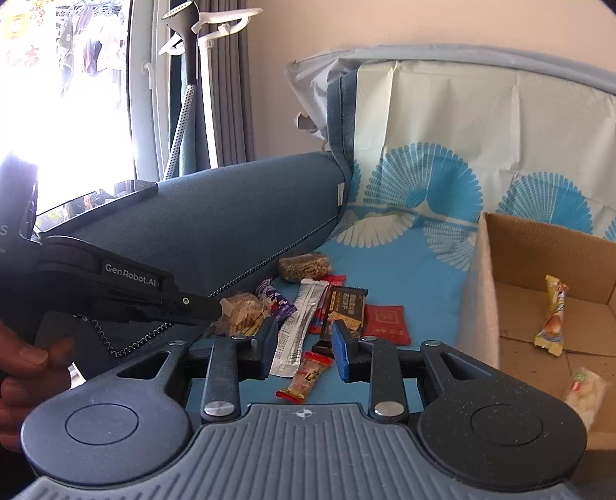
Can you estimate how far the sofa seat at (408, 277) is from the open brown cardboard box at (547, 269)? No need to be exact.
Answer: 23 cm
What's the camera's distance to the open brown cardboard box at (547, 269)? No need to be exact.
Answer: 31 cm
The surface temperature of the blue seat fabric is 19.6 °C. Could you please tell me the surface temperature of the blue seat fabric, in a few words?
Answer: 19.6 °C
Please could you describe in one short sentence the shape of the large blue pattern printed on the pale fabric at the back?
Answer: It is shaped like an open fan.
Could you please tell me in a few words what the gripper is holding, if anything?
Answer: Nothing
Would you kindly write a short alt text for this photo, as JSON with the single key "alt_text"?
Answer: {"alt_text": "Assorted packets lying on a blue seat, with an open cardboard box to the right and a black gripper in the foreground"}
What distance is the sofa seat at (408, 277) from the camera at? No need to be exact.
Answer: 45 cm
